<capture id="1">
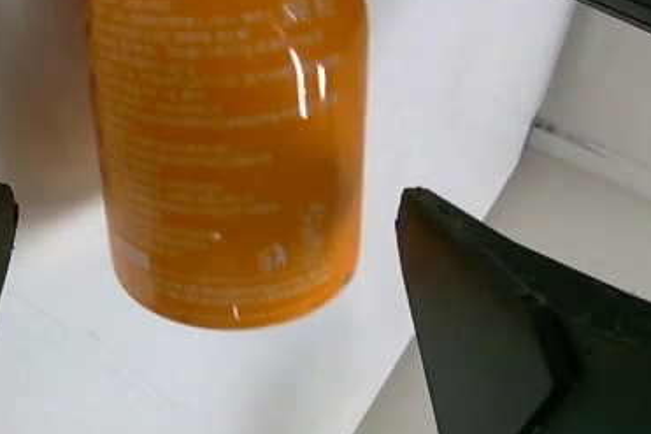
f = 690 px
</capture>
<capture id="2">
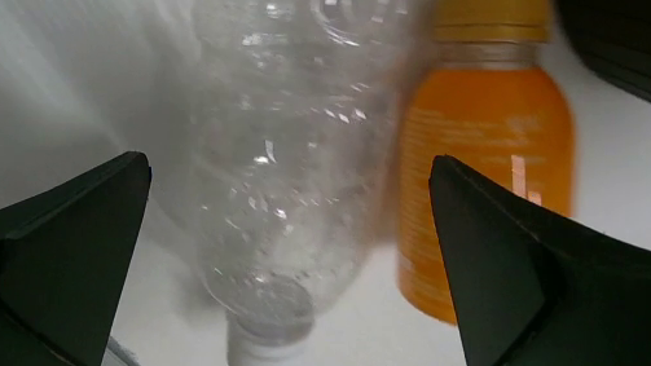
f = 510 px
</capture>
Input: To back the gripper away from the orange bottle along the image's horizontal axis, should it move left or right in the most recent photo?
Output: Left.
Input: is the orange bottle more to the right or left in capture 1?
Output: Left.
